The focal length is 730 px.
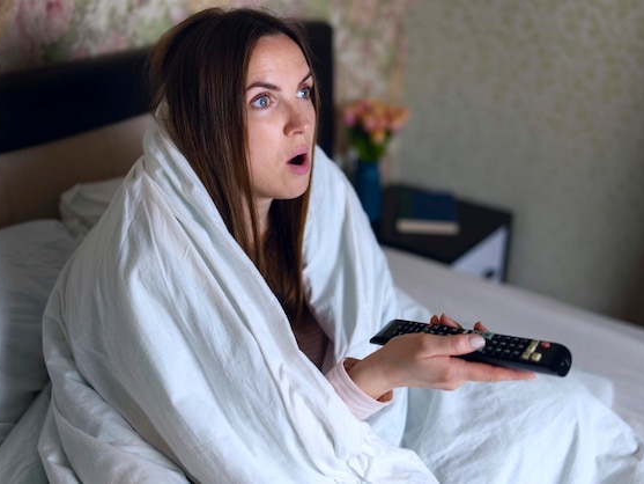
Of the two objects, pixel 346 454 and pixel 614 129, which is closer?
pixel 346 454

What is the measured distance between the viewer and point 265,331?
0.91 m

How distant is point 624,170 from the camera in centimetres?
194

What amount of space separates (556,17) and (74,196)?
1.35 meters

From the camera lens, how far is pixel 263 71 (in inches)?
37.8

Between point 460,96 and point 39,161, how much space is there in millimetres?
1337

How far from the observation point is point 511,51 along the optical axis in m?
2.04

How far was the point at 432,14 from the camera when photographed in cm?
217

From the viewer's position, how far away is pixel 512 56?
2.05 metres

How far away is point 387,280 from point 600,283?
3.49 feet

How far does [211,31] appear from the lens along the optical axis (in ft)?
3.11

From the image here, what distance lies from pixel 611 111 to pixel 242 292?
1378 millimetres

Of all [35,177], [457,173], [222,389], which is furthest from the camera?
[457,173]

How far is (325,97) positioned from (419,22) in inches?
20.3

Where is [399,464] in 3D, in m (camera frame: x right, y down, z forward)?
(0.10, 0.29, 0.95)

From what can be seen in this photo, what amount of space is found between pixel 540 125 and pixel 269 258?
1177mm

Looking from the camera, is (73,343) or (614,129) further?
(614,129)

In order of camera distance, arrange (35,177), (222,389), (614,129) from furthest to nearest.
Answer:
(614,129) > (35,177) > (222,389)

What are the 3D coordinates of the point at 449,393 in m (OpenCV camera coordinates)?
(0.19, 0.23, 1.11)

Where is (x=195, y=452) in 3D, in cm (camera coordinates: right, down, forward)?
(-15, 25, 85)

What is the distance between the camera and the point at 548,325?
57.5 inches

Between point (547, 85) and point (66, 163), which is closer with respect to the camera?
point (66, 163)

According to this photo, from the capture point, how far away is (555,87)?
1996 mm
